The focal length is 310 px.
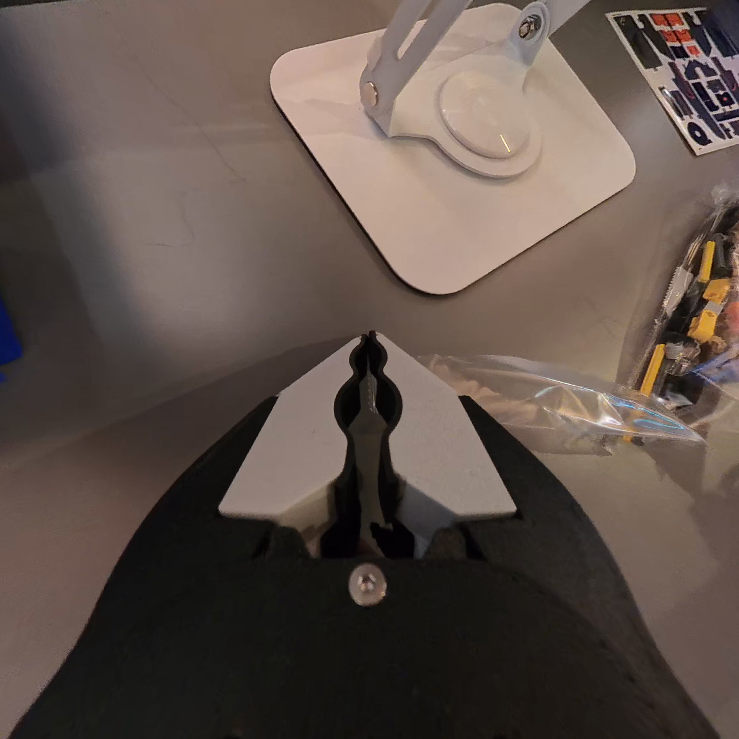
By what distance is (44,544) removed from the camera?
0.110 meters

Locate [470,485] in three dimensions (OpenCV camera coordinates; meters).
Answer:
(0.022, 0.026, 0.069)

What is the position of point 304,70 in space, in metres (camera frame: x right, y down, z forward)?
(-0.037, -0.171, 0.177)

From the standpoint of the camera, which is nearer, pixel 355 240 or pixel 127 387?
pixel 127 387

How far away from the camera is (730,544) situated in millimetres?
180

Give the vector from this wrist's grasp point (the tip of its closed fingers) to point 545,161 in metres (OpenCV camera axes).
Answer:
(0.118, -0.125, 0.057)

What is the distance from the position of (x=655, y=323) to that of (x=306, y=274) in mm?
226

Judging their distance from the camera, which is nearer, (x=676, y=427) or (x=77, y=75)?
(x=77, y=75)

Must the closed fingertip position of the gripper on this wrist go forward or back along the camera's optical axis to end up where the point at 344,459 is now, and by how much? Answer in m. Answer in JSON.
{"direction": "back", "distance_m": 0.077}

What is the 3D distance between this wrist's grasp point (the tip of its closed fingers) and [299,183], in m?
0.093

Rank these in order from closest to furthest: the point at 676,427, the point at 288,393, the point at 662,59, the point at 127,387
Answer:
1. the point at 288,393
2. the point at 127,387
3. the point at 676,427
4. the point at 662,59

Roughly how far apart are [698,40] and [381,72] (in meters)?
0.387

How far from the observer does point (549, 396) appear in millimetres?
172

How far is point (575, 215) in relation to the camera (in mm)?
205

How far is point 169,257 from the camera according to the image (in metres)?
0.142

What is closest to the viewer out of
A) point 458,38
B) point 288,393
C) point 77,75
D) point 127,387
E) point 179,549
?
point 179,549

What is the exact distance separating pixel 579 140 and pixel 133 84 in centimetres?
27.7

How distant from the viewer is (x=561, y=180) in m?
0.209

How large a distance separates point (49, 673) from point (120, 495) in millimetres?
57

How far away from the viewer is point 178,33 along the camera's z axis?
0.548 feet

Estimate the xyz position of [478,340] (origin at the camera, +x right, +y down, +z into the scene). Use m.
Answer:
(0.060, -0.016, 0.171)

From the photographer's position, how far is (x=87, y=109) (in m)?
0.147

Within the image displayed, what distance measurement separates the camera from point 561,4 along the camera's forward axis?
191 mm

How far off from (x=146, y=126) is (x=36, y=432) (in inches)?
5.83

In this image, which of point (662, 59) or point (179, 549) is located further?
point (662, 59)

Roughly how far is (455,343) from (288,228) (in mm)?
106

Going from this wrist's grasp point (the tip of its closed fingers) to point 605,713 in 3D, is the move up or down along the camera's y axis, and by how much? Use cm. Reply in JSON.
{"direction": "down", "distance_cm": 5.7}
